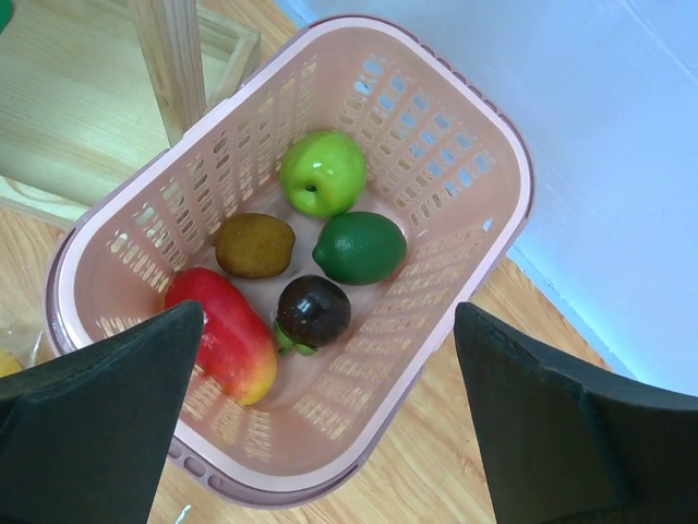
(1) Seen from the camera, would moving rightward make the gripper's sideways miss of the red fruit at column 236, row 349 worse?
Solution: Yes.
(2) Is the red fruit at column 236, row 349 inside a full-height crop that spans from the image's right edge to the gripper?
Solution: No.
